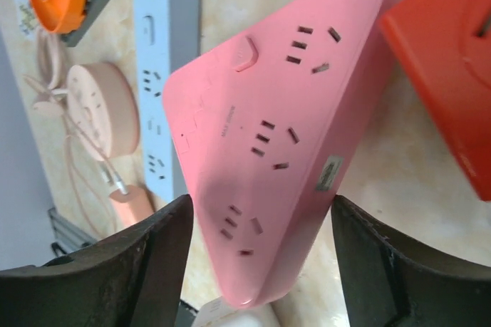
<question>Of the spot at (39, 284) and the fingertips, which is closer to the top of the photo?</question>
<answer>The fingertips</answer>
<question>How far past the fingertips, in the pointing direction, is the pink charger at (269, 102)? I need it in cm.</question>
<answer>2 centimetres</answer>
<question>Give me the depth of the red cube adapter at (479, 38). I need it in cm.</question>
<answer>7 centimetres</answer>
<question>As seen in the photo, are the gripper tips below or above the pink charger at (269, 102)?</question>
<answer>Below</answer>
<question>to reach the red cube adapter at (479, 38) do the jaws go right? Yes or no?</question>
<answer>Yes</answer>
